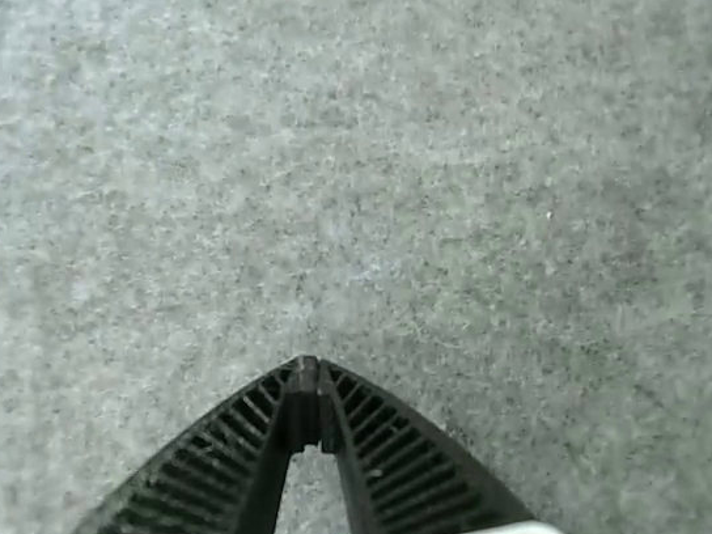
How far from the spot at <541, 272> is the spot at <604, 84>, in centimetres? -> 4.7
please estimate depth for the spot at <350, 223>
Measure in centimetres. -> 14.2
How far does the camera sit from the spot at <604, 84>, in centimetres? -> 14.2
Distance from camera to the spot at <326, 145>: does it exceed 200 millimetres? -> No
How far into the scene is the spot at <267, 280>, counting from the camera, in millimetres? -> 141
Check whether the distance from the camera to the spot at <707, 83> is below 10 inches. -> Yes
